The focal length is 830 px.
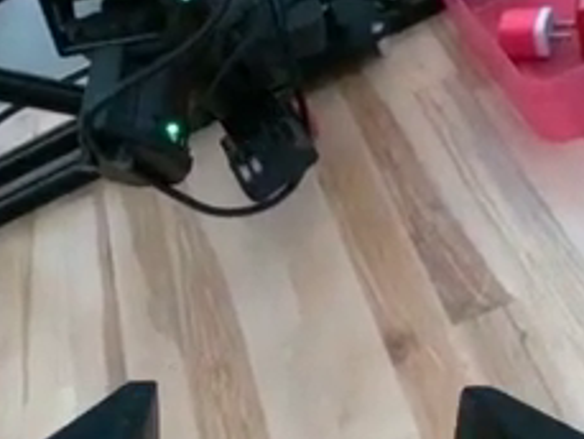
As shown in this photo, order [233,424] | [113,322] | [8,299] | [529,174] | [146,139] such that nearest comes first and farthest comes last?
[146,139]
[233,424]
[529,174]
[113,322]
[8,299]

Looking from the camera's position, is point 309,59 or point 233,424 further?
point 309,59

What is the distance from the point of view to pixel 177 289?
621mm

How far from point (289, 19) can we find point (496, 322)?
25.9 centimetres

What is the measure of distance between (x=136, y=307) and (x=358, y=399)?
0.202m

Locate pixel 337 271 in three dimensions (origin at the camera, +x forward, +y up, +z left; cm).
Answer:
(57.8, -3.7, -3.1)

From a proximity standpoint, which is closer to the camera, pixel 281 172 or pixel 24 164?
pixel 281 172

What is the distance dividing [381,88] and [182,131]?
0.807ft

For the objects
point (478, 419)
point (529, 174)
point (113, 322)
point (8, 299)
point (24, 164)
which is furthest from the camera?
point (24, 164)

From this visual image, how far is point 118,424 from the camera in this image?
87mm

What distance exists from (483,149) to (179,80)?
23.7 cm

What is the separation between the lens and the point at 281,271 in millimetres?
596

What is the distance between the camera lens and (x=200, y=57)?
495 mm

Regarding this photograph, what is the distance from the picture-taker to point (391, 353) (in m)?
0.522

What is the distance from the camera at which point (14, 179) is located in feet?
2.498

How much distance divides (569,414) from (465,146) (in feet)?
0.723

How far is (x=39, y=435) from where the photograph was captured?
0.577m

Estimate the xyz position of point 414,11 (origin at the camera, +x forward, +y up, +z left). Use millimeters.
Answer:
(713, 172, -100)

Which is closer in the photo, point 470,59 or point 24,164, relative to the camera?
point 470,59

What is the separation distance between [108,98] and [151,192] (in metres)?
0.253

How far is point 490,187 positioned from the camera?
1.899 ft

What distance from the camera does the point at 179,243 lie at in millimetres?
649

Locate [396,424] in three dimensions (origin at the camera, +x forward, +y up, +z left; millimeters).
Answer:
(490, -122, -61)
